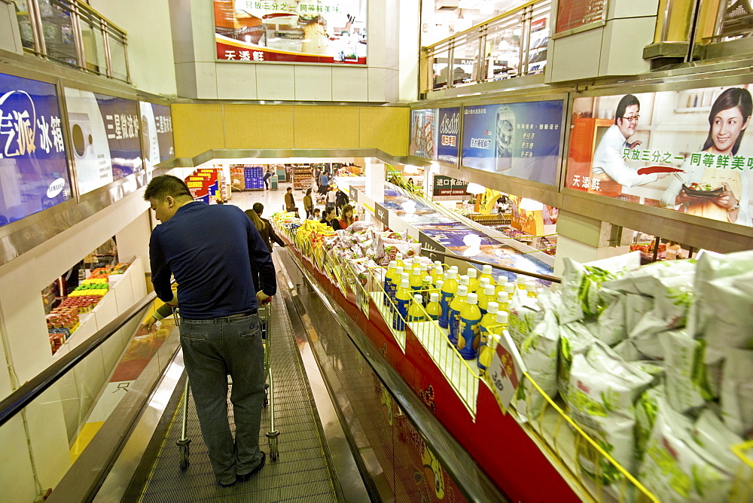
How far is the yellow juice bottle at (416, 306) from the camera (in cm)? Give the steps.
Edges: (416, 294), (416, 321)
Physical span ≈ 19.1 cm
Apparent span = 321 − 294 = 27 px
Focal length ≈ 460 px
Depth = focal length × physical span / apparent span = 460 × 19.1 / 27 = 325.4 cm
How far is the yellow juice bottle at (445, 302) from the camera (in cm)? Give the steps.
Edges: (453, 270), (439, 325)
Physical span ≈ 37.5 cm
Apparent span = √((453 − 439)² + (325 − 270)²) = 57 px
Depth = focal length × physical span / apparent span = 460 × 37.5 / 57 = 302.6 cm
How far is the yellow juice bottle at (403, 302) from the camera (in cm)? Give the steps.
Edges: (405, 279), (400, 331)
Physical span ≈ 37.0 cm
Apparent span = √((405 − 400)² + (331 − 279)²) = 52 px
Depth = focal length × physical span / apparent span = 460 × 37.0 / 52 = 327.3 cm
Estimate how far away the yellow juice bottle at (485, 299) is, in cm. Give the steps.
Edges: (484, 285), (484, 313)
Physical span ≈ 16.8 cm
Apparent span = 313 − 285 = 28 px
Depth = focal length × physical span / apparent span = 460 × 16.8 / 28 = 276.0 cm
